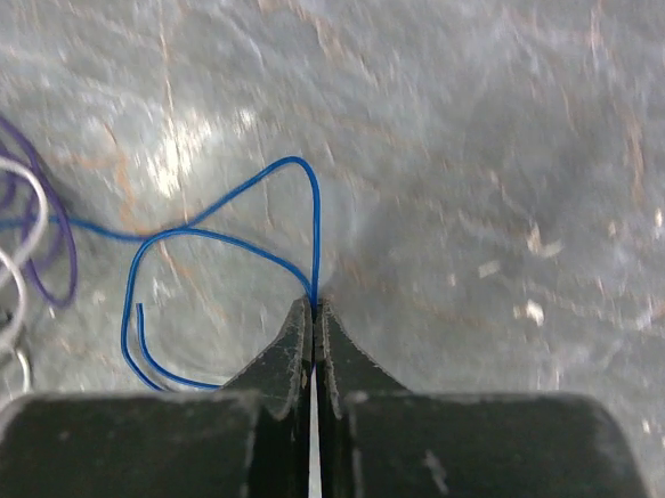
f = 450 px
In this picture, how far from the camera is the surface at [167, 220]?
[A] 0.32 m
[B] 0.15 m
[C] 0.48 m
[D] 0.22 m
-> B
Depth of the surface at [468, 258] from the viewer?
[A] 0.09 m
[B] 0.06 m
[C] 0.15 m
[D] 0.25 m
-> C
Let me know the depth of the surface at [383, 131].
[A] 0.14 m
[B] 0.08 m
-> A
Nearer to camera: the surface at [90, 8], or the surface at [642, 305]?
[A] the surface at [642, 305]
[B] the surface at [90, 8]
-> B
How much is the distance from the surface at [383, 131] to the surface at [489, 182]?
[A] 0.02 m
[B] 0.04 m
[C] 0.07 m
[D] 0.01 m
-> B
How far into the scene is the surface at [299, 114], counting from the camera?
[A] 0.27 m
[B] 0.08 m
[C] 0.50 m
[D] 0.14 m
-> D
Work out how far the surface at [489, 182] is from the camera's viewpoint.
[A] 0.23 m
[B] 0.15 m
-> B
The surface at [642, 305] to the surface at [167, 220], how far?
[A] 0.17 m
[B] 0.29 m
-> A
